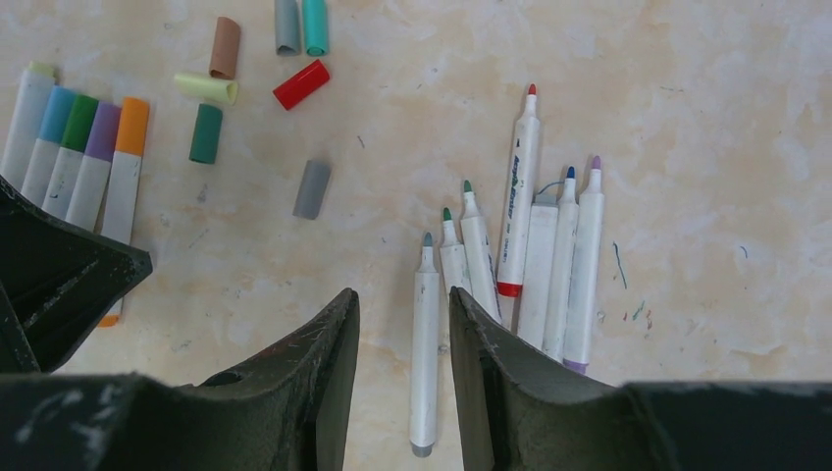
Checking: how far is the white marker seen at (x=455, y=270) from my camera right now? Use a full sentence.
The white marker seen at (x=455, y=270) has a depth from the camera of 215 millimeters.

